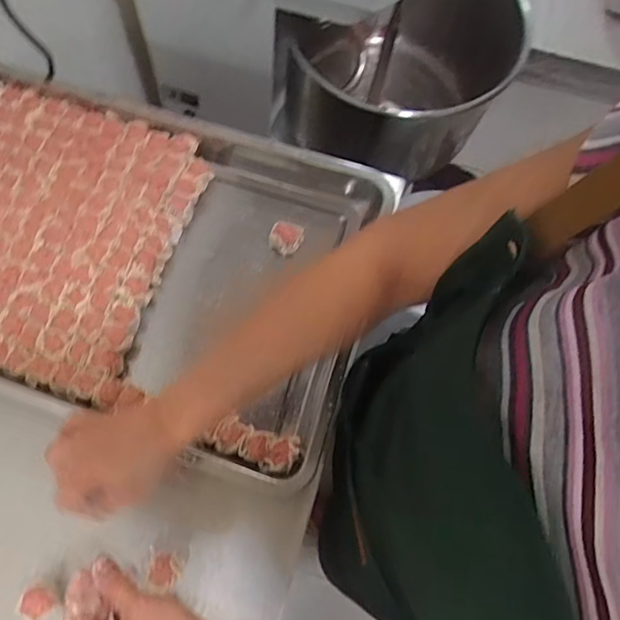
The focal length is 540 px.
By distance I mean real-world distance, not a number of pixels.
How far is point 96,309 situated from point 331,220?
316mm

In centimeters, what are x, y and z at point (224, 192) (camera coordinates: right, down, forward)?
(-11.5, -15.5, 70.4)

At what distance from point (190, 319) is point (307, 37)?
1006 millimetres

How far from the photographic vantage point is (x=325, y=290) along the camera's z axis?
0.400 metres

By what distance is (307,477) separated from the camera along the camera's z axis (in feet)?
1.881

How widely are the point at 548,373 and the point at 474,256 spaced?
8.9cm

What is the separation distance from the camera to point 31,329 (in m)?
0.606

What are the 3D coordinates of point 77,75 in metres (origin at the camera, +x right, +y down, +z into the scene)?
(-0.591, -0.594, 1.309)

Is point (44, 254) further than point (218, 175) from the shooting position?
No

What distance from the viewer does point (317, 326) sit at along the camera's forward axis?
413 mm

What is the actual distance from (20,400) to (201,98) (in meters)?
0.949

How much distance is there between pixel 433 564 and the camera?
1.042 ft

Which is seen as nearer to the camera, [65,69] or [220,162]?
[220,162]

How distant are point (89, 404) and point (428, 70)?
1.297 m

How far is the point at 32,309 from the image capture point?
0.610 meters

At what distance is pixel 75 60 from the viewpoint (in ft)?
4.228

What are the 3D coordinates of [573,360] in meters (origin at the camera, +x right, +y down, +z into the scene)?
(0.123, 0.023, 0.271)

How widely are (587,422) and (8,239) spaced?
637 mm

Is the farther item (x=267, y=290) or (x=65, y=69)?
(x=65, y=69)

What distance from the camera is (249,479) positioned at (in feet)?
1.850

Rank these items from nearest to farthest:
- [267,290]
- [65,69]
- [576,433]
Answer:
[576,433]
[267,290]
[65,69]

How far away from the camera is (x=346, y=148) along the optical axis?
1.378 meters

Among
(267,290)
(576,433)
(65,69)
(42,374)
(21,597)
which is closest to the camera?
(576,433)
